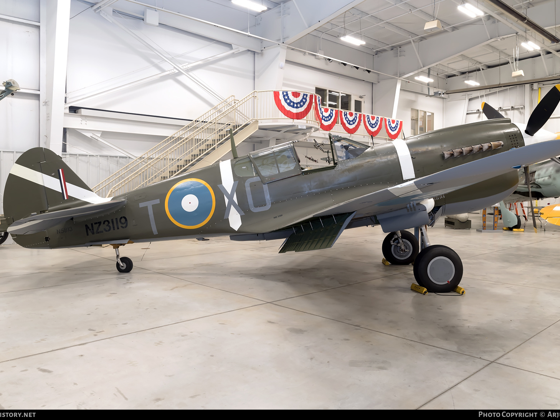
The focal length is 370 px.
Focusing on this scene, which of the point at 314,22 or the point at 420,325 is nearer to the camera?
the point at 420,325

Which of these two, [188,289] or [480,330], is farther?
[188,289]

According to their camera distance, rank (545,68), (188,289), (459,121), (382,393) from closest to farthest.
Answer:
(382,393) → (188,289) → (545,68) → (459,121)

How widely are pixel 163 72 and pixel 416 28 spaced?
13.3 metres

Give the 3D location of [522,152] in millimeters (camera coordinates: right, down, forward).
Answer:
(2226, -526, 3361)

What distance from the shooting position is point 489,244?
399 inches

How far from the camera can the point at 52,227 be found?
19.8 ft

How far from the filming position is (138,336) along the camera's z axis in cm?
372

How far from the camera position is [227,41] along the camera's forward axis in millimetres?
16612

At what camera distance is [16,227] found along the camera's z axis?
212 inches

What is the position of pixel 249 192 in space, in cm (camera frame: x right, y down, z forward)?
(-47, -27, 578)

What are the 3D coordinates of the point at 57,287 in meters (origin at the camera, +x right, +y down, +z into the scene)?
(-3.41, 1.19, 5.76)

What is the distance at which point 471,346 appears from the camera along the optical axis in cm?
336

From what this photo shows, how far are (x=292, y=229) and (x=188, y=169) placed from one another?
8270 mm

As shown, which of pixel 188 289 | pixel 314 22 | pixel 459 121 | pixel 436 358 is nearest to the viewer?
pixel 436 358

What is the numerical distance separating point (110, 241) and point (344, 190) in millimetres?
3901

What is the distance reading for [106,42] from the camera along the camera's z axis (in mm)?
13840

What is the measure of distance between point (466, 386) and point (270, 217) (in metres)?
3.56

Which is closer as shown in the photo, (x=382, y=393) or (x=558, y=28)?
(x=382, y=393)

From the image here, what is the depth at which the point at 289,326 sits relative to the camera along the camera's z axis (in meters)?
3.96

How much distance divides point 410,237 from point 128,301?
17.4 ft

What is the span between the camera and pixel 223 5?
16474 mm

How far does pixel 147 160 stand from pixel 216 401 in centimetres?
1163
